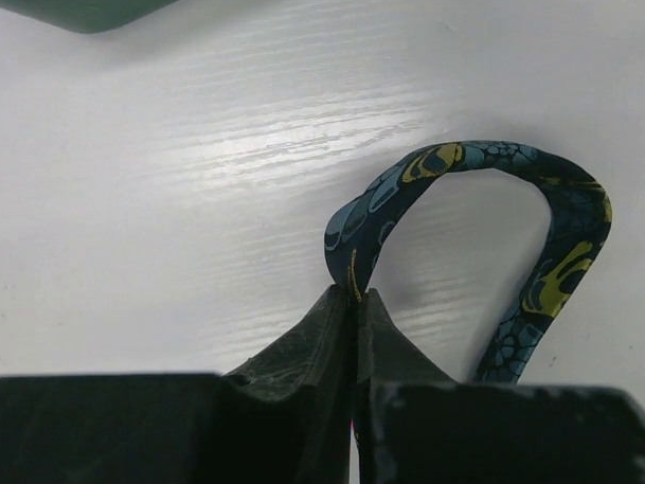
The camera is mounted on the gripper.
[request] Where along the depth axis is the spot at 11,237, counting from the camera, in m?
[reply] approximately 0.218 m
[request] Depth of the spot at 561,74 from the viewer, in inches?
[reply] approximately 7.1 in
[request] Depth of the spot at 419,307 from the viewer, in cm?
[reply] approximately 20.2 cm
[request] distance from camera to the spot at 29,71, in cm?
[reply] approximately 20.6 cm
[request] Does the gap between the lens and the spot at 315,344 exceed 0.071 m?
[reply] yep
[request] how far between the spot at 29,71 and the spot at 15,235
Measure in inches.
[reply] approximately 2.8 in
